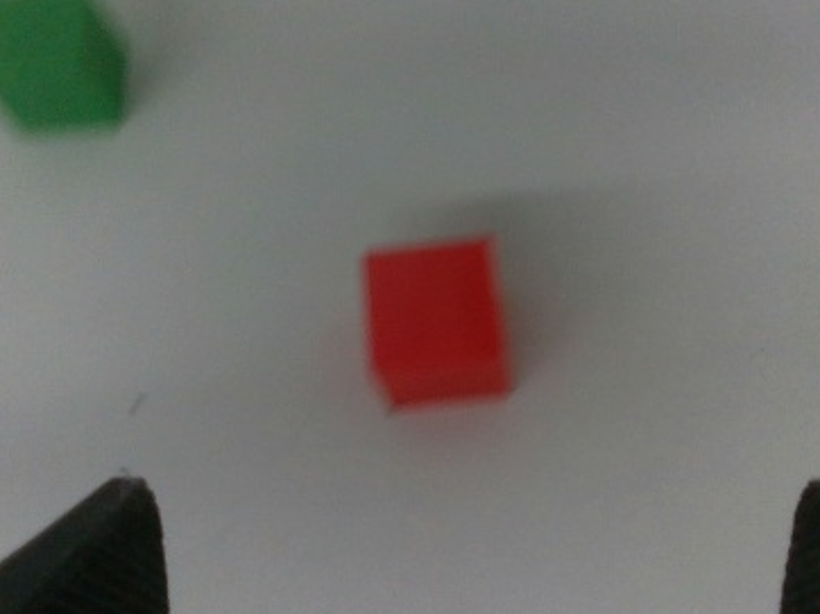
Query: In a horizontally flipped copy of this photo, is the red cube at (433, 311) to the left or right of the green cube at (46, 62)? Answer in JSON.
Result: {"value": "left"}
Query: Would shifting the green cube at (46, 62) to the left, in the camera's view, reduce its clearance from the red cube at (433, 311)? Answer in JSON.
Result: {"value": "no"}
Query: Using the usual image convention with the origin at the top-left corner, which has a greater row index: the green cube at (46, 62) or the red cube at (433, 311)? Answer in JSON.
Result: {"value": "the red cube"}
